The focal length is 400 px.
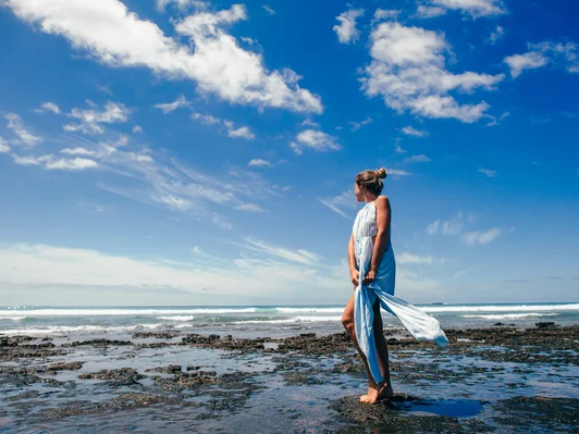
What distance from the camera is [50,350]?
12662 millimetres

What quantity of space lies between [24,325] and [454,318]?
3487cm

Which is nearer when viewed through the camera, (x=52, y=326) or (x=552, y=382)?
(x=552, y=382)

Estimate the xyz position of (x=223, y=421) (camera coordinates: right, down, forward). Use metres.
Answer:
(-0.72, 2.26, 4.41)

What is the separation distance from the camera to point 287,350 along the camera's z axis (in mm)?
11913

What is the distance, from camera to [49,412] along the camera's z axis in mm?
4916

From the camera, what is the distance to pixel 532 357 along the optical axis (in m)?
9.22

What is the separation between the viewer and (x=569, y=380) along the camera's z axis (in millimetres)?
6324

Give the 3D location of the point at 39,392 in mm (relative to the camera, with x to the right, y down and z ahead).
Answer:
(-3845, 2707, 6223)

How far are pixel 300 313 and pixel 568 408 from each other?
161ft

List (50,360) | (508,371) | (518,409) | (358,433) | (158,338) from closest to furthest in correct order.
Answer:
(358,433) < (518,409) < (508,371) < (50,360) < (158,338)

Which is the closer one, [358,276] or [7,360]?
[358,276]

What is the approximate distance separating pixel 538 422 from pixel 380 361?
1.74 m

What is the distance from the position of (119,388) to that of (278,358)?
14.6 ft

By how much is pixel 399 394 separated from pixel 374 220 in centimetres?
230

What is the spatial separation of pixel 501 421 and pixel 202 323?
29.0 m

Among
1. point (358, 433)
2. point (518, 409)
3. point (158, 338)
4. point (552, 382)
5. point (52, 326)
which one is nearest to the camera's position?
point (358, 433)

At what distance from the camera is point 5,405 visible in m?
5.38

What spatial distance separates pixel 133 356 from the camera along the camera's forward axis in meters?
11.1

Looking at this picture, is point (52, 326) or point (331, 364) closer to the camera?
point (331, 364)

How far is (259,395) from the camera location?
5.71 m

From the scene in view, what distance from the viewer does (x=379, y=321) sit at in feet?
17.0

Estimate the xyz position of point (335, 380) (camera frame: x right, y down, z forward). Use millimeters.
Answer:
(785, 2760, 6710)
